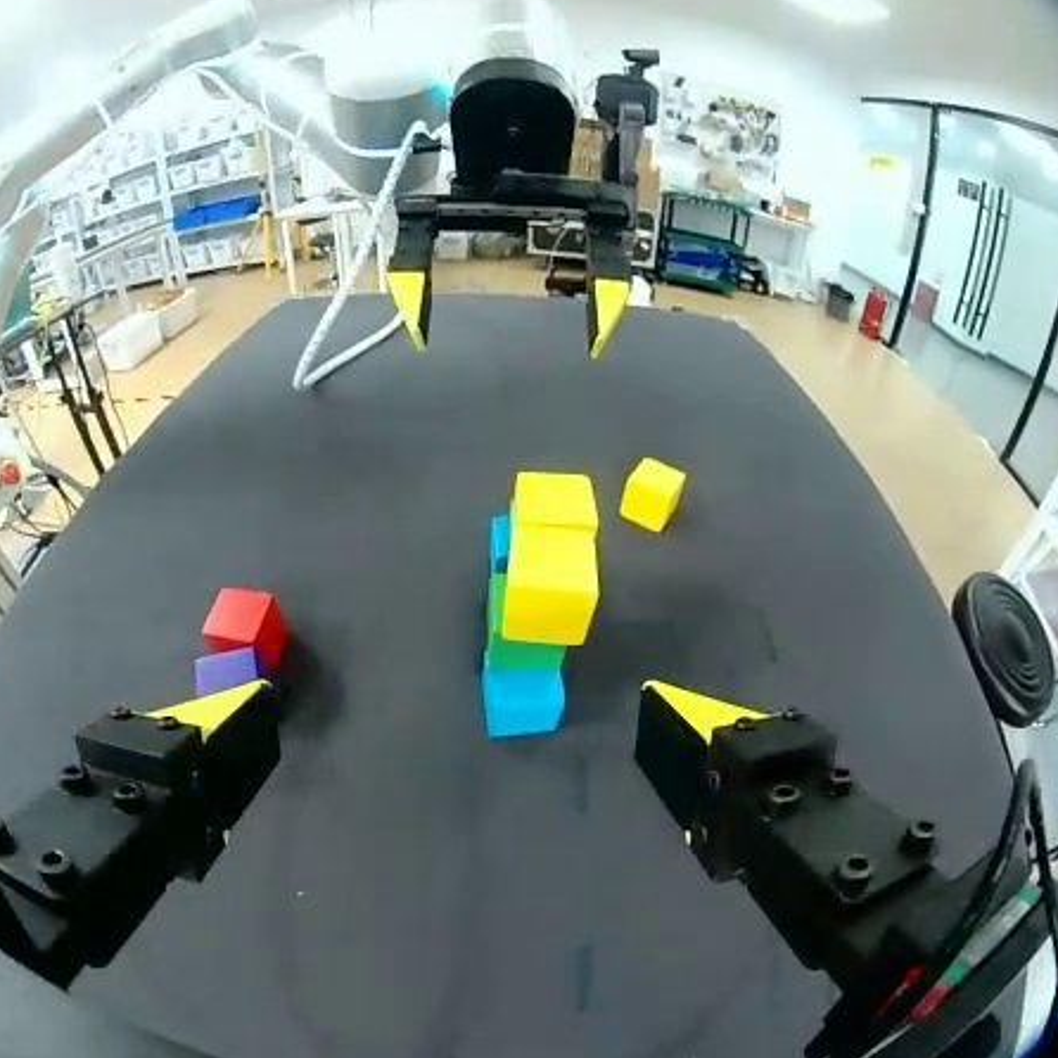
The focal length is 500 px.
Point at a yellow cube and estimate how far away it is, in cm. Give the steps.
Location: (653, 489)
Edges: (636, 524), (665, 466)
Span in the image = √((665 − 636)² + (524 − 466)²) = 65 px
Actual span ≈ 4.1 cm
Distance = focal length × actual span / span in the image = 500 × 4.1 / 65 = 31.5 cm
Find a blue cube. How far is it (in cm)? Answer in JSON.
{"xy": [525, 698], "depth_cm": 19.2}
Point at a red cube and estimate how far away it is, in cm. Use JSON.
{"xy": [247, 615], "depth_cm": 21.7}
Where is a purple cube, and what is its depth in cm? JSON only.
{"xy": [236, 667], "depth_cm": 19.5}
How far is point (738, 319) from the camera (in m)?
2.960
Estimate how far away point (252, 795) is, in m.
0.086
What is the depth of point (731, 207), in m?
3.101
